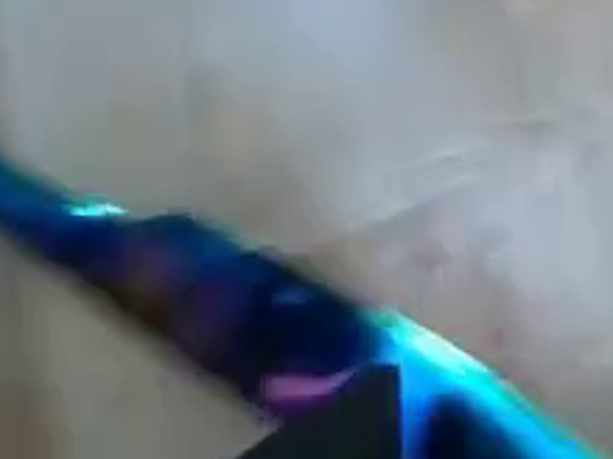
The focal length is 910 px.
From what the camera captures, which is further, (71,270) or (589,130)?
(71,270)

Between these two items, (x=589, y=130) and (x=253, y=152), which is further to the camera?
(x=253, y=152)

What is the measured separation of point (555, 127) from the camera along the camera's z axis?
115mm

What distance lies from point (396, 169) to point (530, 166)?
19 mm

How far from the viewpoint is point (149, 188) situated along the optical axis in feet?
0.474

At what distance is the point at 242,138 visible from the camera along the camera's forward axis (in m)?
0.139

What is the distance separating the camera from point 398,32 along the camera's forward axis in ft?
0.426

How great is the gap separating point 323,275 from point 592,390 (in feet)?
0.133

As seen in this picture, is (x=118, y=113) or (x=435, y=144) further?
(x=118, y=113)

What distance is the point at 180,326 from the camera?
12.9 centimetres

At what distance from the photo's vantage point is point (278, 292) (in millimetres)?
123

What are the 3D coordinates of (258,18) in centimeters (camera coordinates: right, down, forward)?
(-0.7, -3.2, 14.2)

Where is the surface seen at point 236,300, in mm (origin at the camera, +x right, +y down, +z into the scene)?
(-9, 10, 125)

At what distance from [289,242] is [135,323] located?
2.6 cm

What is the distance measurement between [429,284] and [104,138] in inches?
2.41

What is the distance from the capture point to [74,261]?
0.466 feet

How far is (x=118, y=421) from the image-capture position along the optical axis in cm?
13.7

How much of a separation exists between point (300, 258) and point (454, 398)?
0.108ft

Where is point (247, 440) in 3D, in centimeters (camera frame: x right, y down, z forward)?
(-0.8, 2.9, 12.7)

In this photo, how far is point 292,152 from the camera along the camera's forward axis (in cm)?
13.4

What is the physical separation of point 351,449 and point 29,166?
96 mm
